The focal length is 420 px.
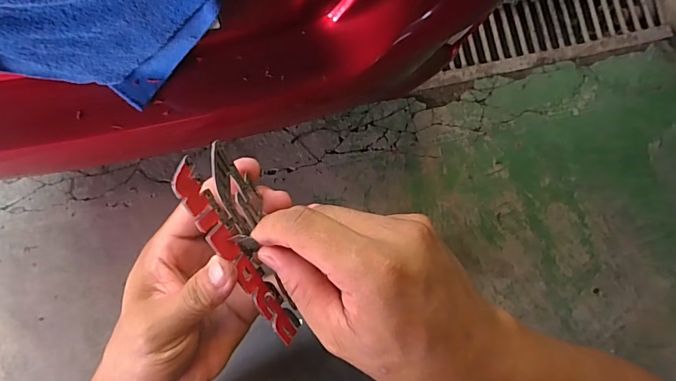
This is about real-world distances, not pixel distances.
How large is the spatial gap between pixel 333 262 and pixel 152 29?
1.960 feet

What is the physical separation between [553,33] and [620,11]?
32.6cm

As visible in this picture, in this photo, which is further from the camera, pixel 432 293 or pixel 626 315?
pixel 626 315

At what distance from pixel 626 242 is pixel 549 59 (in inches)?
28.56

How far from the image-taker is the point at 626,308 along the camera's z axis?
152.0 centimetres

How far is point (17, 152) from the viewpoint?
1.254 m

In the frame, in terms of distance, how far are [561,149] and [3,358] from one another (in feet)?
6.560

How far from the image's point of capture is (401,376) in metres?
0.206

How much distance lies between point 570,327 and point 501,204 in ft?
1.564

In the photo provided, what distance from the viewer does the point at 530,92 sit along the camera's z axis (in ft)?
5.268

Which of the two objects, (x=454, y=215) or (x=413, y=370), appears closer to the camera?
(x=413, y=370)

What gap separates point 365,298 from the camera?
0.622 ft

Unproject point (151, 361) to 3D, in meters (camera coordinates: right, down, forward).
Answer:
(-0.107, 0.098, 0.234)

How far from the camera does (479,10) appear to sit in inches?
35.79

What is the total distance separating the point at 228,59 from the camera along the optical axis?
2.503 feet

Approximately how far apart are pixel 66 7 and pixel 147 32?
0.358 ft

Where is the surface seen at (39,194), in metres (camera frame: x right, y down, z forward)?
(-0.996, 0.015, 1.357)

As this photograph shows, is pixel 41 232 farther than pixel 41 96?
Yes

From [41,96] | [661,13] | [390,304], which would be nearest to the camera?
[390,304]

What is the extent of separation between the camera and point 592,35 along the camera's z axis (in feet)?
5.743

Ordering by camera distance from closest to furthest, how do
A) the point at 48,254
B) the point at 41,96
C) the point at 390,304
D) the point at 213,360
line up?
the point at 390,304 < the point at 213,360 < the point at 41,96 < the point at 48,254

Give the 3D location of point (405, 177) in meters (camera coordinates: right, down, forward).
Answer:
(0.229, -0.042, 1.468)

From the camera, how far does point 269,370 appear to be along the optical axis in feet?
1.061
